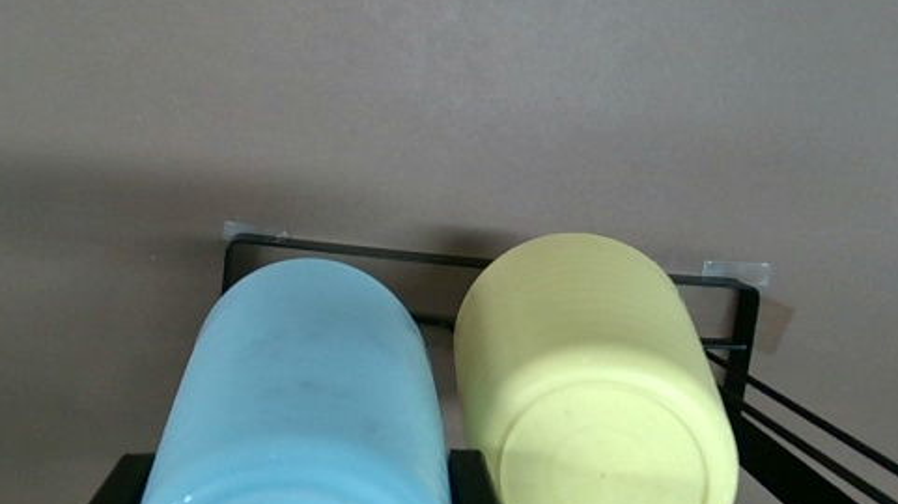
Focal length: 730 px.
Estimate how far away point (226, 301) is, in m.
0.19
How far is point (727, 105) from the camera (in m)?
0.31
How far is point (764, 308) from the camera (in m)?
0.33
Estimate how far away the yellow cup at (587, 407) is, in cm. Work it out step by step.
True size ≈ 5.6 cm
Endpoints: (471, 446), (708, 367)
Apparent size = √((708 − 471)² + (446 − 367)²) = 250 px
Depth = focal length × true size ÷ apparent size = 730 × 5.6 ÷ 250 = 16.4 cm
